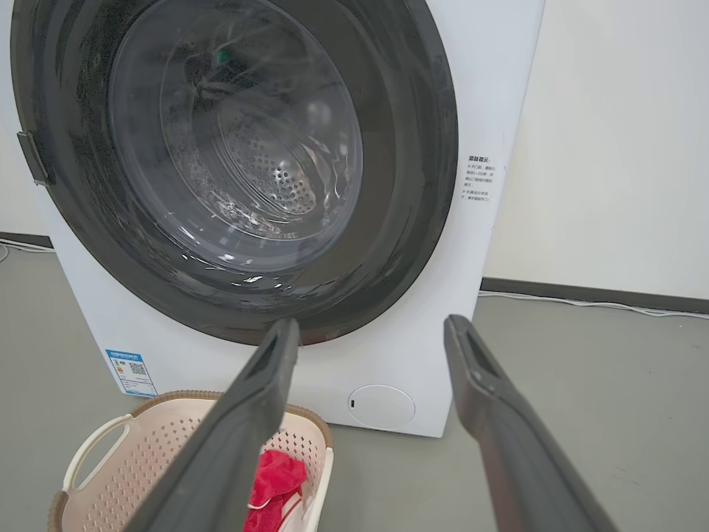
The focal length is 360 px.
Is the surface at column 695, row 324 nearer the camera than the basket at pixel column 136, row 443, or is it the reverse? The closer one is the basket at pixel column 136, row 443.
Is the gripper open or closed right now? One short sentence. The gripper is open, with a wide gap between its fingers.
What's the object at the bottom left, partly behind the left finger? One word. Basket
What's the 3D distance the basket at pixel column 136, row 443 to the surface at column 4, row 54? 52.2cm
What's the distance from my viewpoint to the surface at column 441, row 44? 30.3cm from the camera.
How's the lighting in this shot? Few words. Bright, even indoor light
